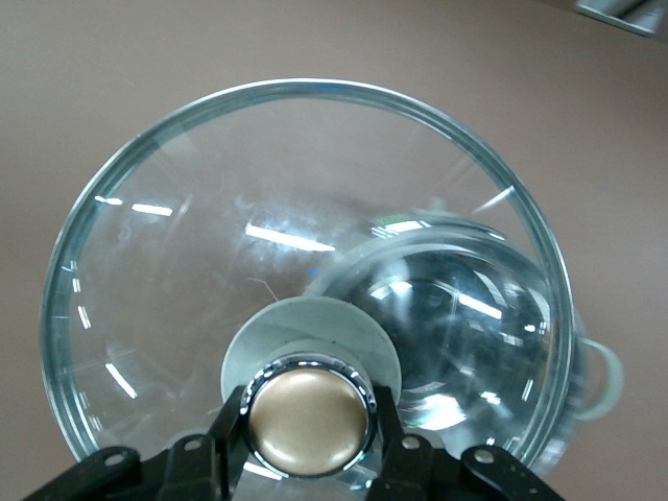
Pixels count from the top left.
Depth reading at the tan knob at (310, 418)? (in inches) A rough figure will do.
It's about 5 inches away.
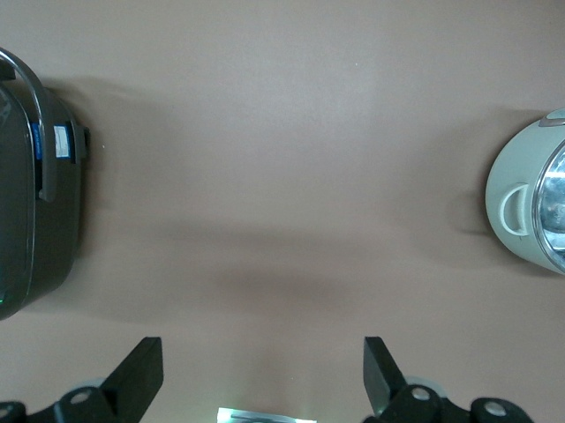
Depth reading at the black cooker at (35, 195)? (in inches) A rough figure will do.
It's about 18 inches away.
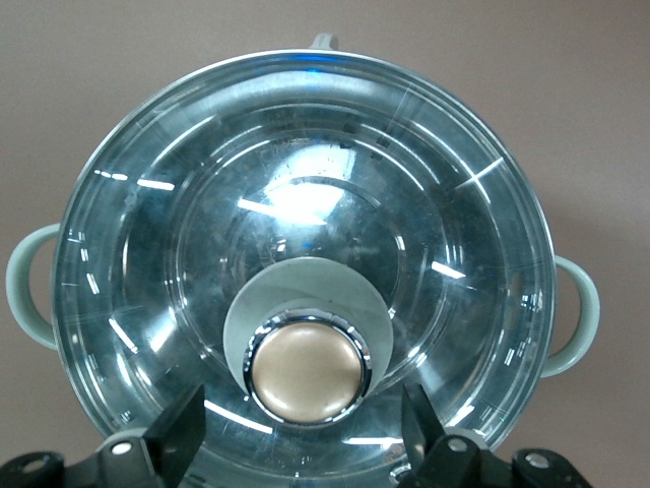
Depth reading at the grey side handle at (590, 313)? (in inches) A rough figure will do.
It's about 8 inches away.
